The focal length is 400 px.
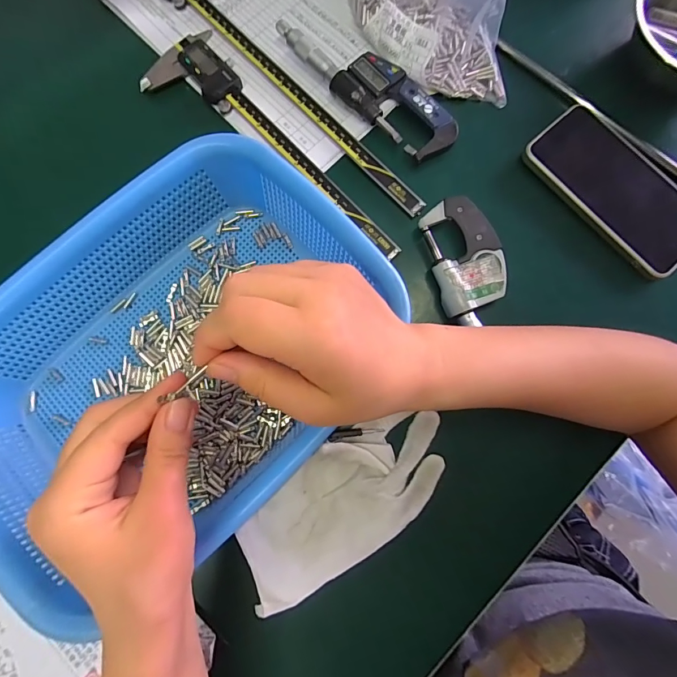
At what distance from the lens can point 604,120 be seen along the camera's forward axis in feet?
1.067

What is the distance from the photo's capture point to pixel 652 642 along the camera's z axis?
218 mm

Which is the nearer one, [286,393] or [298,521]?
[286,393]

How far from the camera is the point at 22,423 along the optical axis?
30.6cm

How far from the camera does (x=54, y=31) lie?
354 mm

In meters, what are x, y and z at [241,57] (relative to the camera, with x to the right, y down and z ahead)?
(-0.089, -0.259, 0.347)

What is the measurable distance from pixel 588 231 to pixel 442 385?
226mm

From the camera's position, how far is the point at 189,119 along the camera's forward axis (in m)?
0.351

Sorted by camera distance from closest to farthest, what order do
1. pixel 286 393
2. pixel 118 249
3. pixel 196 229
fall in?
pixel 286 393, pixel 118 249, pixel 196 229

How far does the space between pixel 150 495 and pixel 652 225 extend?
0.401m

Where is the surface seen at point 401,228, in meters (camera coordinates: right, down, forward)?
(0.055, -0.097, 0.341)

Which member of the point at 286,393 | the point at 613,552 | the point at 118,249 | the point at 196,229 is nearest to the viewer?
the point at 286,393

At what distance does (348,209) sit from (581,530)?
1.314 feet

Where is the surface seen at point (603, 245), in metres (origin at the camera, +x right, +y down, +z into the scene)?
(0.221, -0.078, 0.324)

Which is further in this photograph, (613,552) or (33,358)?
(613,552)

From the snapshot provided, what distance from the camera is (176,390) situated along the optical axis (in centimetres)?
19.7

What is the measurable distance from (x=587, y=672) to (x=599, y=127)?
15.02 inches

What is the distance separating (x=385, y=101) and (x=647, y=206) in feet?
0.784

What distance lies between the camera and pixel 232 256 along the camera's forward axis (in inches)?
12.86

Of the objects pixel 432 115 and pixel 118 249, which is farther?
pixel 432 115

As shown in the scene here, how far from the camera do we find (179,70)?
34.8cm

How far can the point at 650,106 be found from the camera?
13.61 inches

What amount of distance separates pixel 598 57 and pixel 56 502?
0.513m
